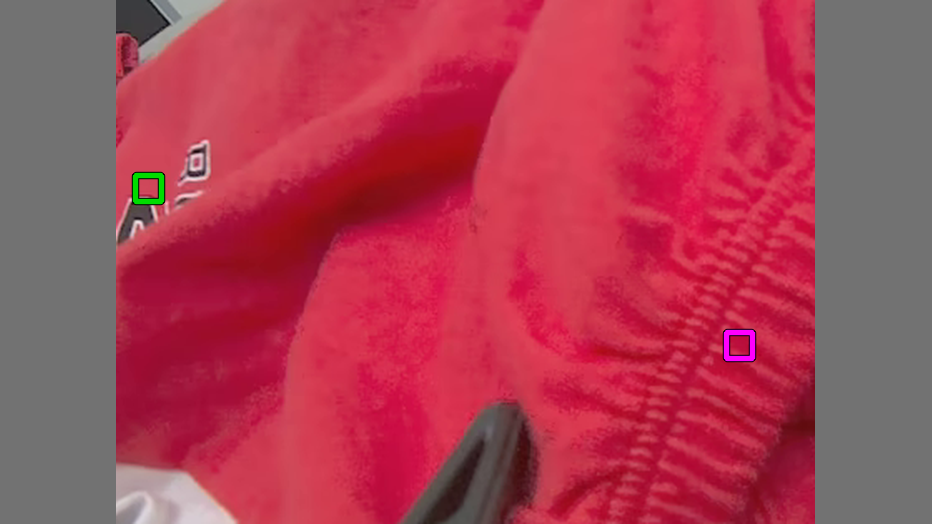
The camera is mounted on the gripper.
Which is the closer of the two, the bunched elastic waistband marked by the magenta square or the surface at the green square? the bunched elastic waistband marked by the magenta square
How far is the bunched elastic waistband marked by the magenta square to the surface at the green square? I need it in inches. approximately 7.7in
